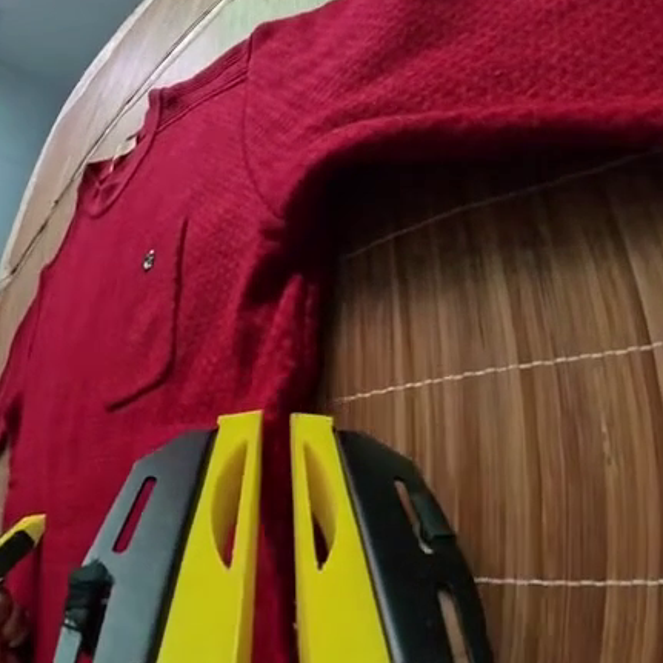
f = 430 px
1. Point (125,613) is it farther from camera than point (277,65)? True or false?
false
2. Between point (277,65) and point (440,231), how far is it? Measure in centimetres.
20.1cm
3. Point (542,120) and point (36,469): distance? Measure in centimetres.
52.2cm
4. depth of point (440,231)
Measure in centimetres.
17.0cm
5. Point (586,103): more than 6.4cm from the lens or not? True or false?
true
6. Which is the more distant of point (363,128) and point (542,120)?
point (363,128)
